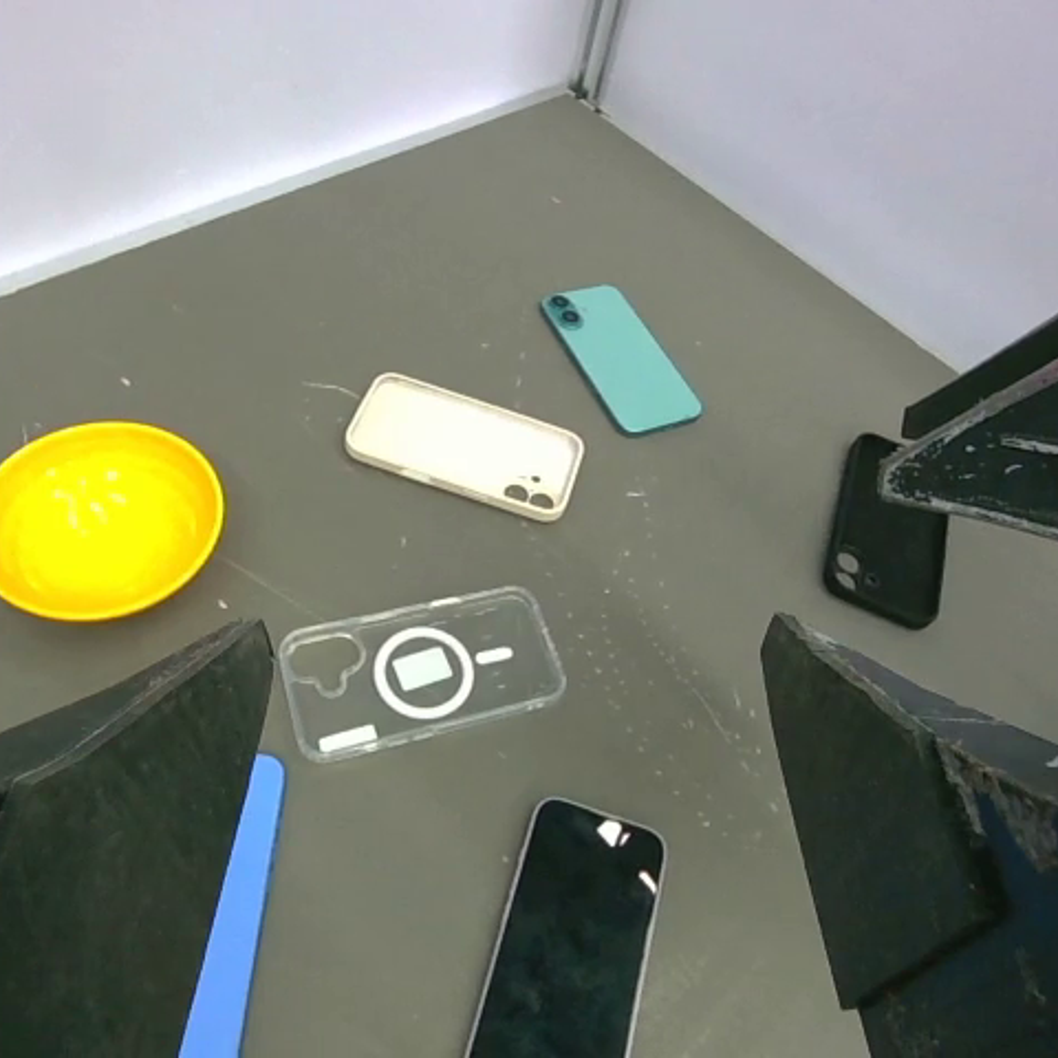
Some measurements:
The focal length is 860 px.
Not the length, the width: how wide is the case located at <411, 673>? No need to be exact.
Answer: Best guess: 77 mm.
How long would the case located at <411, 673> be if I held it up to a ruler? No need to be exact.
Answer: It comes to about 152 mm.
In three-dimensional space, how far apart are the yellow bowl located at <95, 519> and the phone located at <571, 953>? No need to be exact.
Answer: roughly 345 mm
How far does the camera sit from the phone located at <571, 953>? No need to be exact.
Answer: 410 mm from the camera.
